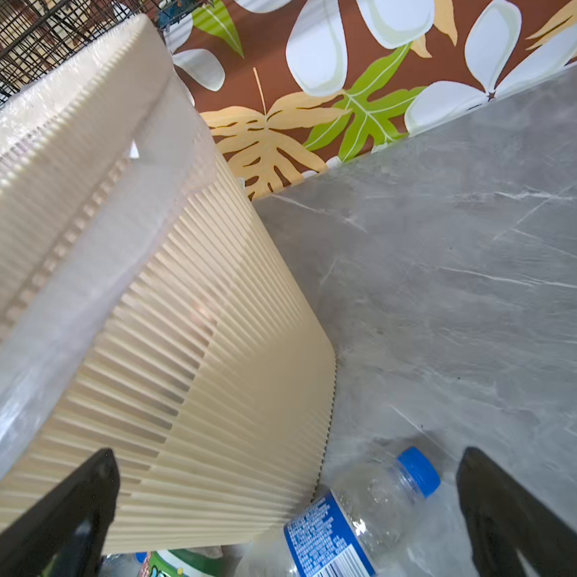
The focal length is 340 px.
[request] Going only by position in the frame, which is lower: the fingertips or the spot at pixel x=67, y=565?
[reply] the spot at pixel x=67, y=565
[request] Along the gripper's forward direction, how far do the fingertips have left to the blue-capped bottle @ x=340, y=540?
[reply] 2.4in
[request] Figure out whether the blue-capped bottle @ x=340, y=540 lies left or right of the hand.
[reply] right
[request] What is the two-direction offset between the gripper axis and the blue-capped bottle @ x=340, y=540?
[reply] right by 1.5in / down by 6.1in
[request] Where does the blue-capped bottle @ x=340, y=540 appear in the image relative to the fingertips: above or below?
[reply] below
